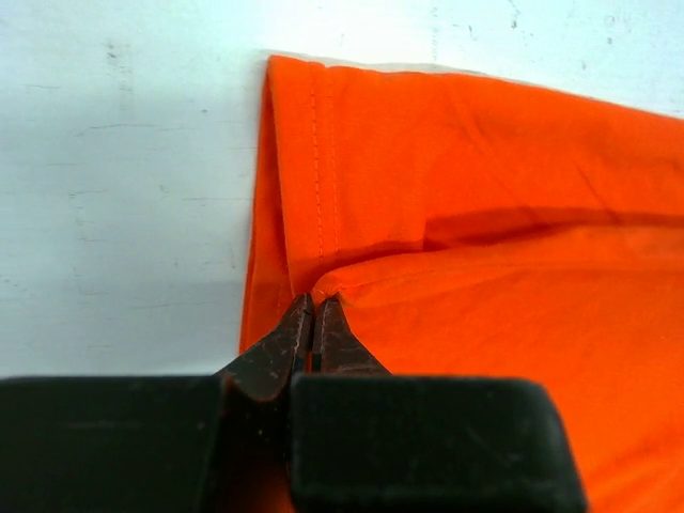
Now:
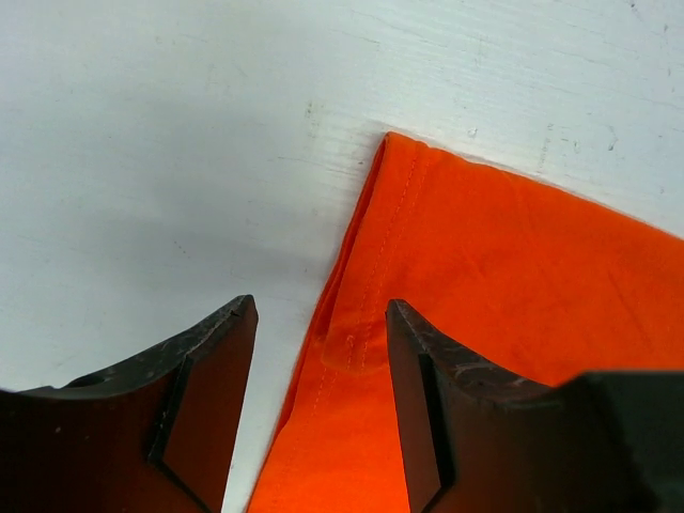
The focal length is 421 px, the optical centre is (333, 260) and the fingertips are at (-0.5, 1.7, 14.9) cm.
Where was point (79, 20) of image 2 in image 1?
out of view
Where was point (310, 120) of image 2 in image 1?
[117, 67]
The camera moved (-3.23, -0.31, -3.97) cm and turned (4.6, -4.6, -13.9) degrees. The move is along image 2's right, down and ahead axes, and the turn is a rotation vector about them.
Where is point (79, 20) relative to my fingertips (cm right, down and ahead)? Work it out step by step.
In image 1: out of view, so can't triangulate
Depth ≈ 16.8 cm
Right of the camera ≈ -10.3 cm
Down from the camera ≈ -9.7 cm
From the fingertips = (right, down, depth) − fingertips = (-10.3, -9.7, 16.8) − (-0.5, 1.7, 14.9) = (-9.8, -11.4, 1.9) cm
If I closed now, would that point be between the fingertips? no
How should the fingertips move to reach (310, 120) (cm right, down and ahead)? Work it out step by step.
In image 1: (117, 67)
Lens distortion: small
With the camera's turn undone = (117, 67) rotated by (-4.6, 4.6, 13.9) degrees = (209, 73)
Parallax in x = 209 − 310 = -101 px
Pixels from centre = 209 − 333 = -124 px
Depth = (focal length × move right − pixels from centre × move ahead) / parallax = (421 × (-3.23) − (-124) × (-3.97)) / (-101) = (-1359.83 − 492.28) / (-101) = -1852.11 / (-101) = 18.3 cm
Right of the camera = (x − centre x) × depth / focal length = (310 − 333) × 18.3 / 421 = -1.0 cm
Down from the camera = (y − centre y) × depth / focal length = (120 − 260) × 18.3 / 421 = -6.1 cm
From the fingertips = (right, down, depth) − fingertips = (-1.0, -6.1, 18.3) − (-0.5, 1.7, 14.9) = (-0.5, -7.8, 3.4) cm
If I closed now, would that point be between the fingertips? no
